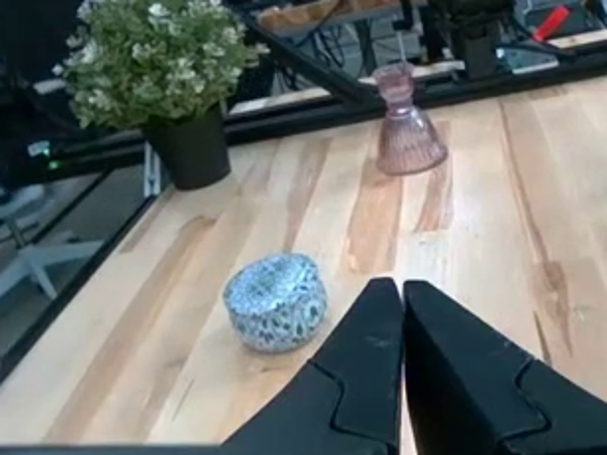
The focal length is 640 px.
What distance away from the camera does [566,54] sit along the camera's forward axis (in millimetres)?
709

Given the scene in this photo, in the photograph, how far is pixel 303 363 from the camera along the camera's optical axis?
39.6 centimetres

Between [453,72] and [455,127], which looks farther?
[453,72]

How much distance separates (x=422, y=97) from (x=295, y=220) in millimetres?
258

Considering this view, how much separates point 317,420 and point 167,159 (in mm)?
655

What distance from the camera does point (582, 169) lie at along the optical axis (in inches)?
20.10

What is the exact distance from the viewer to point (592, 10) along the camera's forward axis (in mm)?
3364

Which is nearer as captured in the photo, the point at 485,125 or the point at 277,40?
the point at 485,125

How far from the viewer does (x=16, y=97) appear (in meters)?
0.87

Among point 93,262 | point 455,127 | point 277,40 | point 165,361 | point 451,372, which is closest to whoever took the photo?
point 451,372

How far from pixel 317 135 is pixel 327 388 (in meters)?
0.70

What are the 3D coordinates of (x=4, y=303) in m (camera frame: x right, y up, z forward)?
(-1.101, -0.280, 2.474)

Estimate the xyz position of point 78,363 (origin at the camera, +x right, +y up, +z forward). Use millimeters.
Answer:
(-156, -94, 465)

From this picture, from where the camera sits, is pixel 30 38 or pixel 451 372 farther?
pixel 30 38

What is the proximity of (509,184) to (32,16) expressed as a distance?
25.41 inches

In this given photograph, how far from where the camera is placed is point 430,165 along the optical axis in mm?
595

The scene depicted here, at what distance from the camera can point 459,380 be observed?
7.2cm

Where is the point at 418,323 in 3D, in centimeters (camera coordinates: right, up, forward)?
(1.6, -1.3, 9.0)

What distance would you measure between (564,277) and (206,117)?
40.4 cm

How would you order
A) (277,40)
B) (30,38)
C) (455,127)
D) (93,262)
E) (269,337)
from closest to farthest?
(269,337), (93,262), (455,127), (277,40), (30,38)

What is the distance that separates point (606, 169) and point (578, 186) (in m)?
0.04

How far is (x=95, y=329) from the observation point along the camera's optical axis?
50.0 cm

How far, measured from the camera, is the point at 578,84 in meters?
0.68
